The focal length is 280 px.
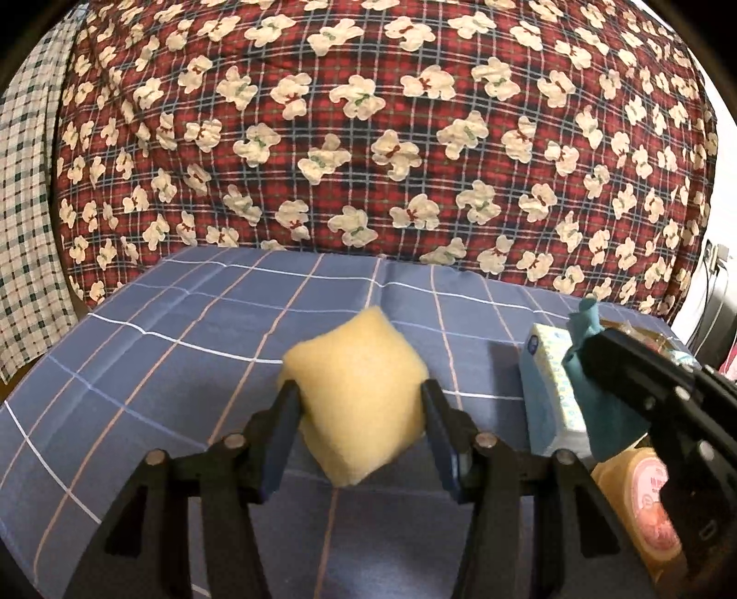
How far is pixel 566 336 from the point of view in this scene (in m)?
0.209

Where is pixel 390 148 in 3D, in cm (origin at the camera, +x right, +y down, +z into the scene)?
(4.2, -23.3, 34.4)

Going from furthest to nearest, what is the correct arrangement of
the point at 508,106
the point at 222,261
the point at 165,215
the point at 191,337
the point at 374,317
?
the point at 165,215, the point at 222,261, the point at 508,106, the point at 191,337, the point at 374,317

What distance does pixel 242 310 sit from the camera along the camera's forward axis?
296mm

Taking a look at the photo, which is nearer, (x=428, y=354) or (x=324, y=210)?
(x=428, y=354)

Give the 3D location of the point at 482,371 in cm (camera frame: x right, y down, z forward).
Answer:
(11.7, 5.4, 24.8)

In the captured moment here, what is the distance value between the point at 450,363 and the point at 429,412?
16.4 cm

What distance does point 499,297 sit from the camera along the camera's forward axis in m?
0.391

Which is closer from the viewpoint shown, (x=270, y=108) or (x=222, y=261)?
(x=270, y=108)

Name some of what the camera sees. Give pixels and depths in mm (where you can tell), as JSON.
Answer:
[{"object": "teal cloth", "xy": [594, 406], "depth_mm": 77}, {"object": "round lidded jar", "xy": [645, 502]}, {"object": "blue checked cloth", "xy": [184, 332], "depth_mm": 249}, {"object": "red bear-print quilt", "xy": [369, 129], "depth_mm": 329}, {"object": "yellow sponge", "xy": [355, 392], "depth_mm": 107}]

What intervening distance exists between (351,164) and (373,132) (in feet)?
0.193

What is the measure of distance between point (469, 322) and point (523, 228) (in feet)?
0.732

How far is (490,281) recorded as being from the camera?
0.430m

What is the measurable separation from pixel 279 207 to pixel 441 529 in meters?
0.449

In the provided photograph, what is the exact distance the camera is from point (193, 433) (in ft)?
0.521

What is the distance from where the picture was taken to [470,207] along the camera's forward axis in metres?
0.386

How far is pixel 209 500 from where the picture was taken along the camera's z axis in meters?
0.050

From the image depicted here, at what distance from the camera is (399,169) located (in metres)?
0.362
